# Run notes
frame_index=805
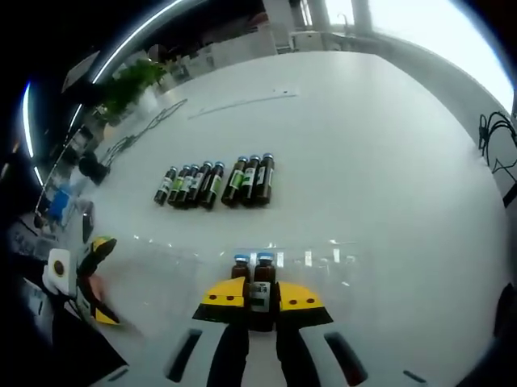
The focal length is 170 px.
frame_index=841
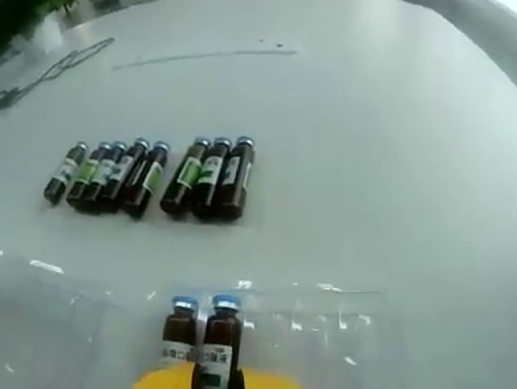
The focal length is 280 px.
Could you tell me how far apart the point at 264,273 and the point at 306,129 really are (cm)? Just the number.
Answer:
13.7
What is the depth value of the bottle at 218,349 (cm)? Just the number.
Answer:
10.3
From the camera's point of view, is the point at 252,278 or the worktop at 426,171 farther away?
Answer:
worktop at 426,171
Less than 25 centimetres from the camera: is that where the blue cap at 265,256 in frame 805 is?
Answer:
yes
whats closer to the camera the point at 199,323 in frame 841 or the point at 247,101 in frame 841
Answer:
point at 199,323 in frame 841
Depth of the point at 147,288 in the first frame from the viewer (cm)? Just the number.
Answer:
16.3
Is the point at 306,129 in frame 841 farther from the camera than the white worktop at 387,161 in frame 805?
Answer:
yes
